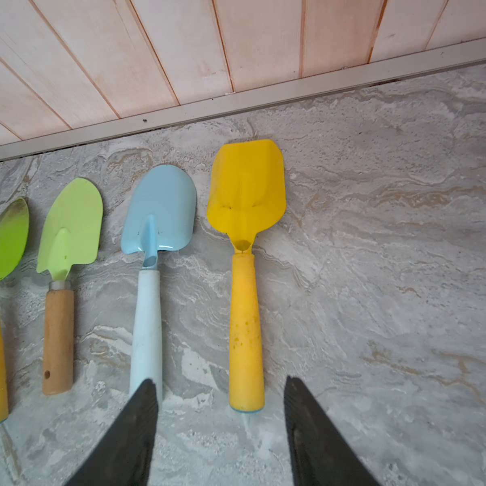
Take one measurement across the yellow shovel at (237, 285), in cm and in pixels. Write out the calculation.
Actual size ≈ 17.1 cm
Edge pixels: (229, 365), (253, 141)
Apparent size = √((253 − 229)² + (365 − 141)²) = 225 px
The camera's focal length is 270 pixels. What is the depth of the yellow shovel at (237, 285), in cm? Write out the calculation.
Distance = focal length × actual size ÷ apparent size = 270 × 17.1 ÷ 225 = 20.5 cm
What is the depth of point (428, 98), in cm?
22.4
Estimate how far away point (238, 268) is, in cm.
19.9
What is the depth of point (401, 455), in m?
0.176
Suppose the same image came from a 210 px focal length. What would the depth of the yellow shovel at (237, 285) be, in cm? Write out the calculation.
Distance = focal length × actual size ÷ apparent size = 210 × 17.1 ÷ 225 = 16.0 cm
